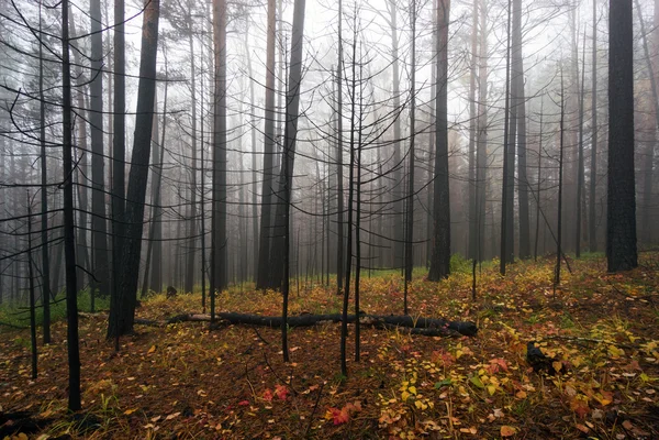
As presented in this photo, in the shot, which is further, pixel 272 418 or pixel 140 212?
pixel 140 212

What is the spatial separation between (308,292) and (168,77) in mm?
10768

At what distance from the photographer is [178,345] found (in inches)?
211

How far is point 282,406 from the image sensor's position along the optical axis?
3.40m

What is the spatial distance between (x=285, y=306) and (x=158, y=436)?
1.88m

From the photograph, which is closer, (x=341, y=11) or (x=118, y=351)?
(x=118, y=351)

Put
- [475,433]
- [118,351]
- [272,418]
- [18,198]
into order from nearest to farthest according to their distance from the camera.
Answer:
[475,433] < [272,418] < [118,351] < [18,198]

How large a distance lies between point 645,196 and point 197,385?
2861cm

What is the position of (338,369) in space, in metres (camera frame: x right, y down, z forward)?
(0.13, 2.00, 4.04)

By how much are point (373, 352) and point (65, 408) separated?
3.91 meters

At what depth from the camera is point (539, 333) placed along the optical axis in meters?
4.21

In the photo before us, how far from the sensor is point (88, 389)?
3.99 m

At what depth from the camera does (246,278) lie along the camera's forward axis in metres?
22.2

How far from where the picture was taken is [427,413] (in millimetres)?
2963

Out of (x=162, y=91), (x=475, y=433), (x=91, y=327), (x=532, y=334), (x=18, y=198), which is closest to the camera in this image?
(x=475, y=433)

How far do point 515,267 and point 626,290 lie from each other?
568 cm

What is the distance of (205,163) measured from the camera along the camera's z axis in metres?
16.0

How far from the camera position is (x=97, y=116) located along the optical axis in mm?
11086

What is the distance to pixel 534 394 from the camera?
3.01 m

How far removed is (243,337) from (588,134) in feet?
86.7

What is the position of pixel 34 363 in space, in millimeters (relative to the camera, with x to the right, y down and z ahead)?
(-4690, 2279, 4793)

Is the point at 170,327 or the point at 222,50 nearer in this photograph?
the point at 170,327

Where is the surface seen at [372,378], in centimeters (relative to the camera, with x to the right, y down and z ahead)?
(54, 197, 373)
